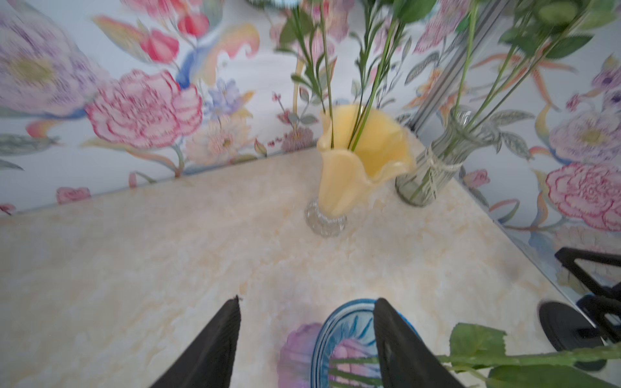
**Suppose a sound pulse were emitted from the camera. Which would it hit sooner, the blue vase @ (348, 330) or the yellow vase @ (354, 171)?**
the blue vase

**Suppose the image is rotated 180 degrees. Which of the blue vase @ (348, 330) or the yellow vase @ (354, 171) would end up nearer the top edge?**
the blue vase

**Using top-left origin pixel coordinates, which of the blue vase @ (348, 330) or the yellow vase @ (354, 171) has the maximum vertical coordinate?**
the blue vase

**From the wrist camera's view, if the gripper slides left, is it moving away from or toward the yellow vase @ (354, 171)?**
away from

